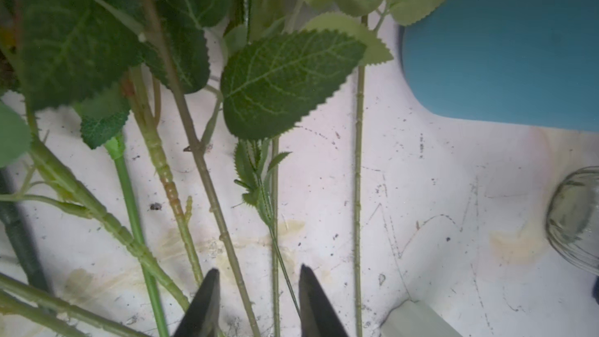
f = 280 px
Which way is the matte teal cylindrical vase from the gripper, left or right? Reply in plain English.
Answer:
Hmm, right.
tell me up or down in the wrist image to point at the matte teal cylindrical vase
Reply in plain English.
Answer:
In the picture, up.
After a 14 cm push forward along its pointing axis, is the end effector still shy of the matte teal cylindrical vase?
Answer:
nope
